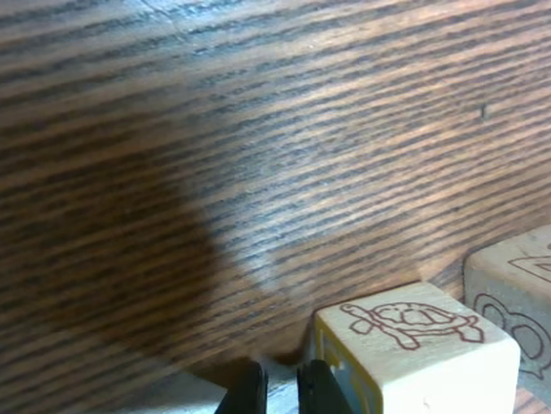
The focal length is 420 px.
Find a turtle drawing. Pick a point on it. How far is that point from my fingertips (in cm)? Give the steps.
Where the fingertips would meet: pixel (273, 384), depth ≈ 9.5 cm
Turtle drawing: pixel (407, 322), depth ≈ 8.9 cm
Forward = object depth - fingertip depth = 8.9 - 9.5 = -0.6 cm
Right of the fingertips ≈ 2.8 cm
Down from the fingertips ≈ -1.5 cm
Distance = sqrt(forward^2 + right^2 + down^2) = sqrt((-0.6)^2 + 2.8^2 + (-1.5)^2) = 3.2 cm
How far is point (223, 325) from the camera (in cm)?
9.1
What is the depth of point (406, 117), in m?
0.090
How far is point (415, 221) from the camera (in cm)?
9.9
